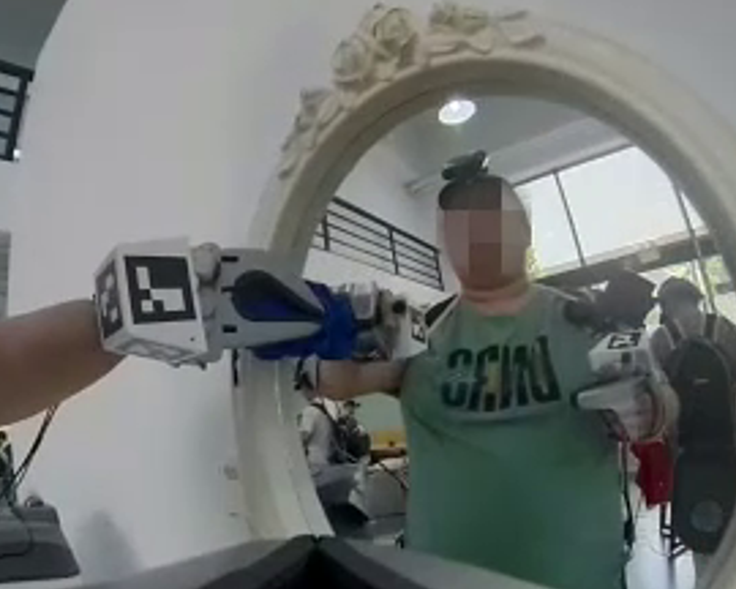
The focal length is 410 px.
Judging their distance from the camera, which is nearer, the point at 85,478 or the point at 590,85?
the point at 590,85

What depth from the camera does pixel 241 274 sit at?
349 millimetres

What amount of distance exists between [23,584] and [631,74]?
975 mm

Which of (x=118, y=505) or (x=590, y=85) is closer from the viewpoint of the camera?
(x=590, y=85)

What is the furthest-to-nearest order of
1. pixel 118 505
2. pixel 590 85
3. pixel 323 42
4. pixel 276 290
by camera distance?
1. pixel 118 505
2. pixel 323 42
3. pixel 276 290
4. pixel 590 85

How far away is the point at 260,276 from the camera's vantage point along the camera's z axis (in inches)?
14.32

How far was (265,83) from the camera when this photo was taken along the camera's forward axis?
1.702 feet

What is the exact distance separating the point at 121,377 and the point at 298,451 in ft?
1.491

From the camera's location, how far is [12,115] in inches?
80.90

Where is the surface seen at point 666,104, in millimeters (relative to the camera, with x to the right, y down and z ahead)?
(211, -135, 252)

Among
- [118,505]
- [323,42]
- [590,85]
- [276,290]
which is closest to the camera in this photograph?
[590,85]

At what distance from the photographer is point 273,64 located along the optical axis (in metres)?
0.514

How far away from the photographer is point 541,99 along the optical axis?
35.0cm

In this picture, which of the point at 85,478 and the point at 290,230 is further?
the point at 85,478

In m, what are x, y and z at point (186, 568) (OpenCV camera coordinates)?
(-0.039, 0.061, 0.074)

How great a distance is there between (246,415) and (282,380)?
6.0 centimetres

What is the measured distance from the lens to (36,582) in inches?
17.59

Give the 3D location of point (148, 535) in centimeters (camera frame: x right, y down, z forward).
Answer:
(-38.5, 43.0, 59.5)

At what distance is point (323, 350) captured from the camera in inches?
15.94

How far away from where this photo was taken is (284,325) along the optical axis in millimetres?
366

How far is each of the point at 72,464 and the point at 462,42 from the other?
1200mm

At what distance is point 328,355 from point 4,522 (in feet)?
2.461

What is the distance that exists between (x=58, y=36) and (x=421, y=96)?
100.41 inches
